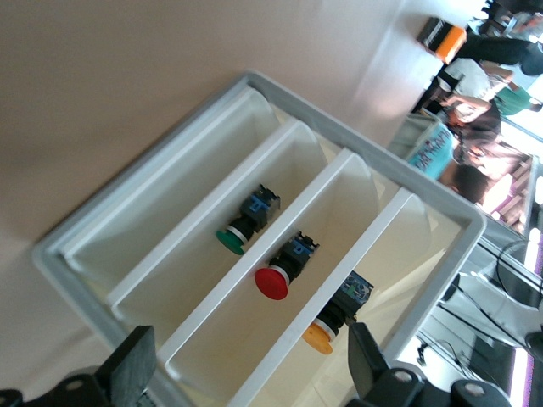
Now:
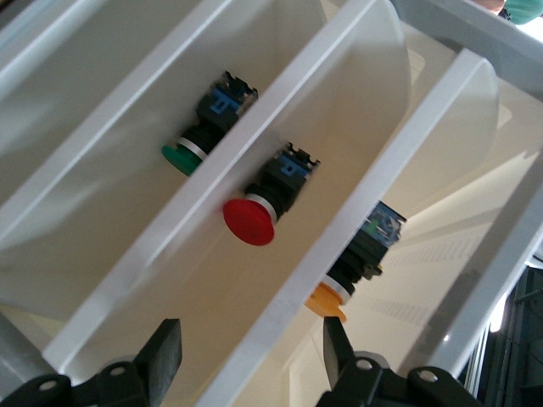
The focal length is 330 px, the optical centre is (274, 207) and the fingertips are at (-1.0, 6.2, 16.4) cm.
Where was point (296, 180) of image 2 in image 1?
[303, 257]
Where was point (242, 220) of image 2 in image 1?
[266, 282]
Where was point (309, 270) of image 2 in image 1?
[306, 315]
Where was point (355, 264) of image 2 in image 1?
[339, 314]
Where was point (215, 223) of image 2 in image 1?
[249, 284]
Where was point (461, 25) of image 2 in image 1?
[400, 174]
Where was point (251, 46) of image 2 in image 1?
[278, 169]
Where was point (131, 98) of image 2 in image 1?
[209, 207]
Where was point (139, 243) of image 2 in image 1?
[208, 298]
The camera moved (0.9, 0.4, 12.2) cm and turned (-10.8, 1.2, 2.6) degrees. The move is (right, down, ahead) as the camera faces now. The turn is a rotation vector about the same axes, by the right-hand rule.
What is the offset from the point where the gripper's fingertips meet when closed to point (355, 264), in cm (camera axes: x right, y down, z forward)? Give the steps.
In image 1: (339, 314)
Lens distortion: small
Corrected for the turn = (339, 314) rotated by (10.8, -1.2, -2.6) degrees = (333, 246)
Shift in x = 333 − 355 = -22 px
Pixels from centre = 333 − 274 = 59 px
Depth = (focal length × move right − pixels from centre × move ahead) ÷ shift = (330 × 0.9 − 59 × 12.2) ÷ (-22) = (297 − 719.8) ÷ (-22) = -422.8 ÷ (-22) = 19.2 cm
Right of the camera = (x − centre x) × depth ÷ focal length = (355 − 274) × 19.2 ÷ 330 = 4.7 cm
Down from the camera = (y − centre y) × depth ÷ focal length = (264 − 207) × 19.2 ÷ 330 = 3.3 cm
Offset = (right, down, depth) − fingertips = (4.7, 3.3, 19.2) − (-1.0, 6.2, 16.4) = (5.7, -2.9, 2.8) cm
Between the fingers? no
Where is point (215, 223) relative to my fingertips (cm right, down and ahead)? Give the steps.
In image 1: (249, 284)
Lens distortion: small
Corrected for the turn = (249, 284) rotated by (10.8, -1.2, -2.6) degrees = (245, 222)
Shift in x = 245 − 215 = 30 px
Pixels from centre = 245 − 274 = -29 px
Depth = (focal length × move right − pixels from centre × move ahead) ÷ shift = (330 × 0.9 − (-29) × 12.2) ÷ 30 = (297 − (-353.8)) ÷ 30 = 650.8 ÷ 30 = 21.7 cm
Right of the camera = (x − centre x) × depth ÷ focal length = (215 − 274) × 21.7 ÷ 330 = -3.9 cm
Down from the camera = (y − centre y) × depth ÷ focal length = (223 − 207) × 21.7 ÷ 330 = 1.1 cm
Offset = (right, down, depth) − fingertips = (-3.9, 1.1, 21.7) − (-1.0, 6.2, 16.4) = (-2.9, -5.1, 5.3) cm
Between the fingers? no
